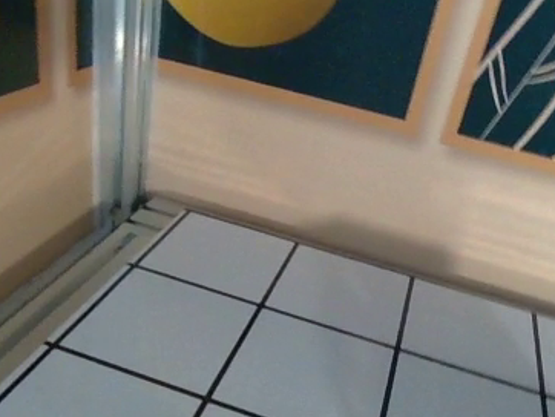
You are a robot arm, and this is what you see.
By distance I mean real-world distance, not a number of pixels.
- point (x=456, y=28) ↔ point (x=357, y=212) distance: 17 cm
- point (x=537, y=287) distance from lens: 51 cm
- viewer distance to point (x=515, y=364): 41 cm
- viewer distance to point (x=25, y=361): 35 cm
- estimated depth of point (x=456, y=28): 45 cm
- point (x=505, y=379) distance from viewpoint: 40 cm
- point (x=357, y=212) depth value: 53 cm
